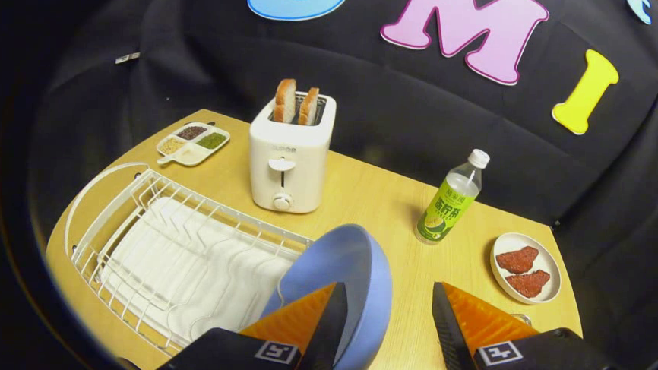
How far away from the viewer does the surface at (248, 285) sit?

about 30.1 cm

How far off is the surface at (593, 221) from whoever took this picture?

about 49.1 cm

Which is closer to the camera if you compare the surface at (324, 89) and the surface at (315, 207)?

the surface at (315, 207)

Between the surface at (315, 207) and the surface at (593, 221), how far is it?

about 94.7 cm

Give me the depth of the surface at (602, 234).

about 44.4 cm

